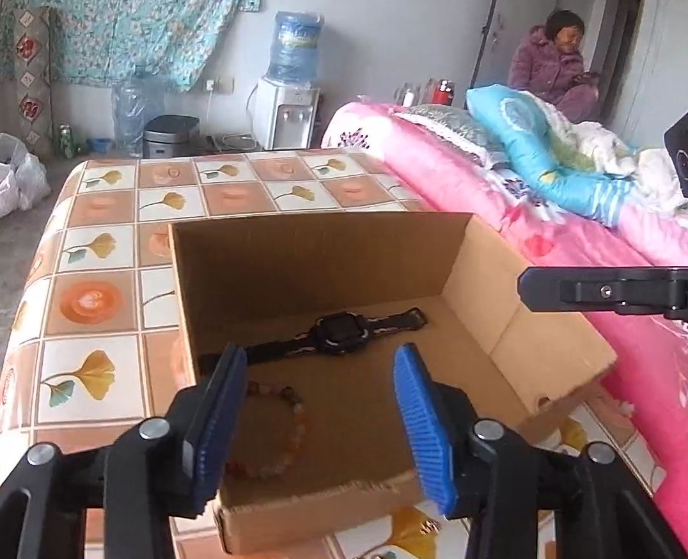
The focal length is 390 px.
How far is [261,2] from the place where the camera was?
162.7 centimetres

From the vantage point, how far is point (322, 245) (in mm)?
347

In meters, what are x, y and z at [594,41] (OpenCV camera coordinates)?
(2.242, -2.012, 2.435)

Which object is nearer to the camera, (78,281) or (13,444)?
(13,444)

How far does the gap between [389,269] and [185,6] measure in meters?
1.88

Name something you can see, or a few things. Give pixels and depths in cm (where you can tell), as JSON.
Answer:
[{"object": "cardboard box", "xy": [527, 336], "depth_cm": 34.5}, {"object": "tiled table", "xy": [92, 304], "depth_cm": 32.7}, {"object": "beaded bracelet", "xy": [281, 428]}, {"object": "black watch", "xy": [338, 332], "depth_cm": 35.5}]

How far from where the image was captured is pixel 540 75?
1.66 metres

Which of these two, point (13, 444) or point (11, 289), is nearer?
point (13, 444)

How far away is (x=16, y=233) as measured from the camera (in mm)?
1033

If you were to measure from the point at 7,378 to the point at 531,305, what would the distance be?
1.297 ft

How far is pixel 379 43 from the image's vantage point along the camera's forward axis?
201.0 centimetres

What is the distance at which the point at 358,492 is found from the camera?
156 millimetres

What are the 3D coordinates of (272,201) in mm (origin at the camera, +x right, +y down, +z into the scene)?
(-105, -114, 561)

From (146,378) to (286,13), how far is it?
1.93 metres

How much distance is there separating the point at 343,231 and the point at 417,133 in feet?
1.89

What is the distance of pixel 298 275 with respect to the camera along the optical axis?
355 millimetres

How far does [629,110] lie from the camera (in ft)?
6.69

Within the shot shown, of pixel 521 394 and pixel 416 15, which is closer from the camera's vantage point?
pixel 521 394
